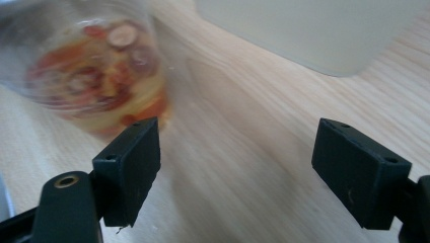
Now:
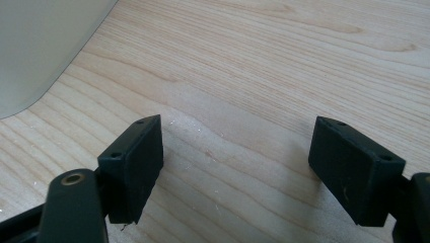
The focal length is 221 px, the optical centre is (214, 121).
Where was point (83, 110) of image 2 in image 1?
[408, 88]
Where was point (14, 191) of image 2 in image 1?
[374, 136]
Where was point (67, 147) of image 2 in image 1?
[405, 114]
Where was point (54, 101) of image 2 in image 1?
[377, 74]
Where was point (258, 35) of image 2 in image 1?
out of view
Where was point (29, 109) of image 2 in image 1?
[359, 75]
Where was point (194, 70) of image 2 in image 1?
out of view
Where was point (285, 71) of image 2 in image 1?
out of view
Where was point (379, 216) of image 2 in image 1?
on the gripper
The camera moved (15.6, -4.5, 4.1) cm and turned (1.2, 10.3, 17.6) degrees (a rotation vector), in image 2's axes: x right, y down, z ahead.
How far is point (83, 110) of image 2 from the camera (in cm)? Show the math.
Same point in image 1: (408, 88)
Lens distortion: small
Without the rotation = (408, 88) rotated by (-1.2, -10.3, -17.6) degrees = (331, 52)
Parallax in x = 331 - 83 = 248 px
Pixels from centre = 331 - 214 = 117 px
Depth = (focal length * move right - pixels from centre * move ahead) / parallax = (221 * 15.6 - 117 * 4.1) / 248 = (3447.6 - 479.7) / 248 = 2967.9 / 248 = 12.0 cm
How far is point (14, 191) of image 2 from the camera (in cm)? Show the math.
Same point in image 1: (374, 136)
Lens distortion: small
Without the rotation = (374, 136) rotated by (-1.2, -10.3, -17.6) degrees = (318, 100)
Parallax in x = 318 - 14 = 304 px
Pixels from centre = 318 - 214 = 104 px
Depth = (focal length * move right - pixels from centre * move ahead) / parallax = (221 * 15.6 - 104 * 4.1) / 304 = (3447.6 - 426.4) / 304 = 3021.2 / 304 = 9.9 cm
